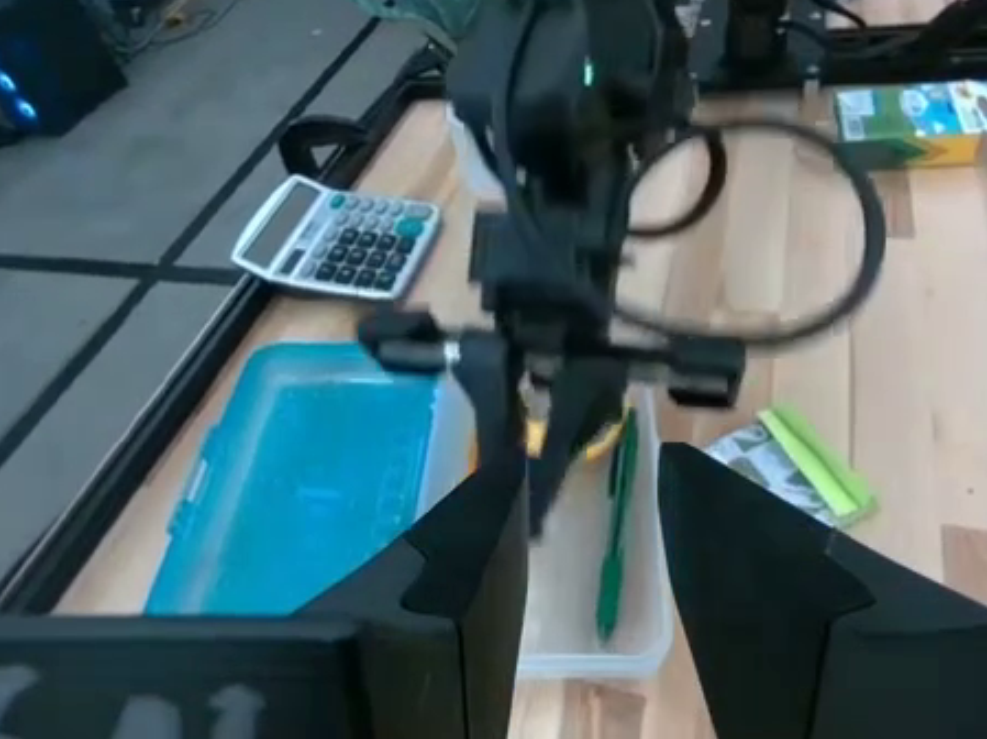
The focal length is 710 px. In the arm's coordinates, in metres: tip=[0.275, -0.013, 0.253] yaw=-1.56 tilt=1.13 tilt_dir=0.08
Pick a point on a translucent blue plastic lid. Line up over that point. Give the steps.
Translucent blue plastic lid: at (308, 489)
Where the gripper would land: below the picture
Gap right in the picture: about -0.194 m
Gap up in the picture: about 0.196 m
Picture right, in the arm's axes = (cos(yaw), sin(yaw)) = (cos(-1.56), sin(-1.56)) = (0.011, -1.000)
Picture up, in the arm's axes = (-sin(yaw), cos(yaw)) = (1.000, 0.011)
Move = gap right * picture right + gap up * picture up = -0.194 * (0.011, -1.000) + 0.196 * (1.000, 0.011) = (0.194, 0.196) m
New position = tip + move = (0.275, -0.013) + (0.194, 0.196) = (0.469, 0.183) m
Distance to move = sqrt(0.194^2 + 0.196^2) = 0.276 m
Lined up before moving (within 0.02 m)? 0.276 >= 0.02, so no
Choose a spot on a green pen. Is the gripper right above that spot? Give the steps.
Green pen: at (616, 526)
Where the gripper would land: below the picture
Gap right in the picture: about 0.000 m
Gap up in the picture: about 0.141 m
Picture right, in the arm's axes = (cos(yaw), sin(yaw)) = (cos(-1.56), sin(-1.56)) = (0.011, -1.000)
Picture up, in the arm's axes = (-sin(yaw), cos(yaw)) = (1.000, 0.011)
Move = gap right * picture right + gap up * picture up = 0.000 * (0.011, -1.000) + 0.141 * (1.000, 0.011) = (0.141, 0.002) m
New position = tip + move = (0.275, -0.013) + (0.141, 0.002) = (0.416, -0.011) m
Distance to move = sqrt(0.141^2 + 0.002^2) = 0.141 m
Lined up (within 0.02 m)? 0.141 >= 0.02, so no
